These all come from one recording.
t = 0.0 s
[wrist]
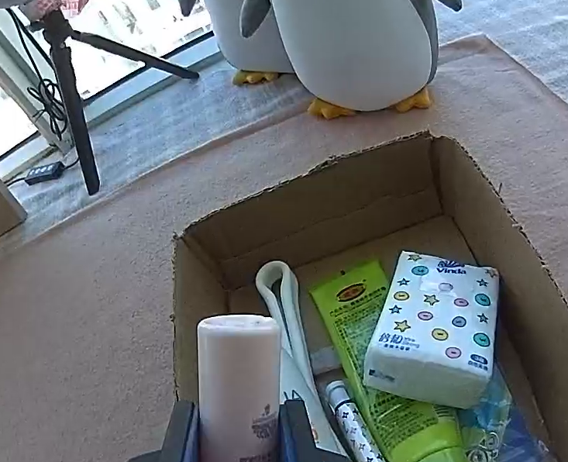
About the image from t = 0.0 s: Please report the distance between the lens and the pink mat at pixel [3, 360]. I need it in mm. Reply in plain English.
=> The camera is separated from the pink mat at pixel [3, 360] by 369 mm.
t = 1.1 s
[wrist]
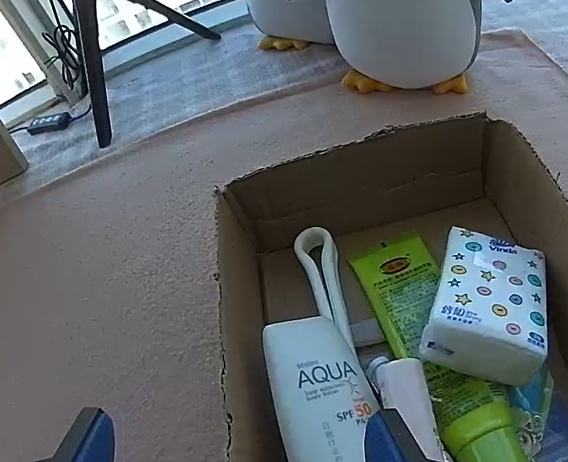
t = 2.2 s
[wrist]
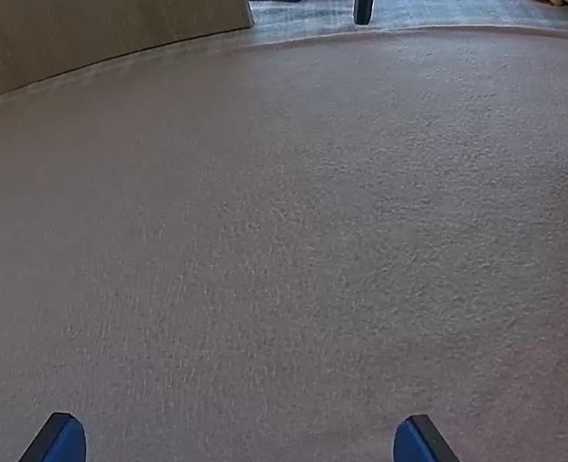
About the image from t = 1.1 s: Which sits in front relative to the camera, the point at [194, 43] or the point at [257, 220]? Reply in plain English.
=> Between the point at [194, 43] and the point at [257, 220], the one more in the foreground is the point at [257, 220].
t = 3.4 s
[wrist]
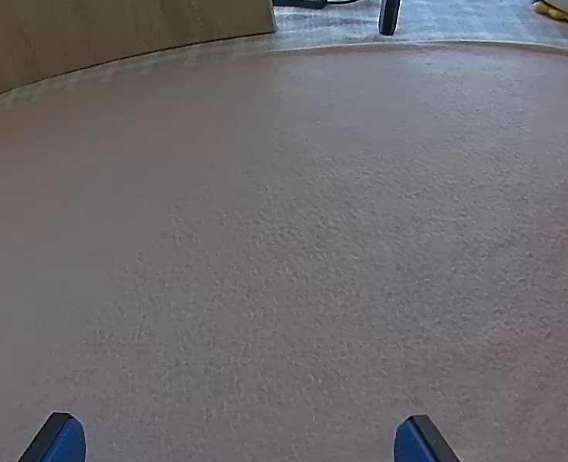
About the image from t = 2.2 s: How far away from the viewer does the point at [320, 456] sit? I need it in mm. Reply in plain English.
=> The depth of the point at [320, 456] is 190 mm.
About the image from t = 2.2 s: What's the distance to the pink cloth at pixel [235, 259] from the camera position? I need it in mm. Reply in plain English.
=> The depth of the pink cloth at pixel [235, 259] is 271 mm.
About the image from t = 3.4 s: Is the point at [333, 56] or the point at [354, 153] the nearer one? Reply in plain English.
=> Measured from the camera, the closer of the point at [333, 56] and the point at [354, 153] is the point at [354, 153].
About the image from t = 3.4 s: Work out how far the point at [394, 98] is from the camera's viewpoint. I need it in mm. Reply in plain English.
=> The camera is separated from the point at [394, 98] by 355 mm.
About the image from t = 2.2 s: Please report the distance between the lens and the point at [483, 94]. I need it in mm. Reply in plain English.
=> The camera sees the point at [483, 94] at a depth of 326 mm.
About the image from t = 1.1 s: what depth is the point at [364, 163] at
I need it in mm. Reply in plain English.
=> As far as I can tell, the point at [364, 163] is 268 mm from the camera.
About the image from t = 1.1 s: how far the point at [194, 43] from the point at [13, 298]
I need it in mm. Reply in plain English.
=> The point at [13, 298] lies at a distance from the point at [194, 43] of about 372 mm.
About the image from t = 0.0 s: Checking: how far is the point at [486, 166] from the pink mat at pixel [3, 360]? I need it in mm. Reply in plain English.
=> A straight line from the point at [486, 166] to the pink mat at pixel [3, 360] would be 431 mm long.
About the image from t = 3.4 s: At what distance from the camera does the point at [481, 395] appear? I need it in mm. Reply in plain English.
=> Along the camera's viewing axis, the point at [481, 395] is 200 mm out.
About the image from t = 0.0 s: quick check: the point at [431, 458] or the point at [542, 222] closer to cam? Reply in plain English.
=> Between the point at [431, 458] and the point at [542, 222], the one more in the foreground is the point at [431, 458].
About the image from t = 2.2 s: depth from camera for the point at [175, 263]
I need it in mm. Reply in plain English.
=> The point at [175, 263] is at a depth of 278 mm.
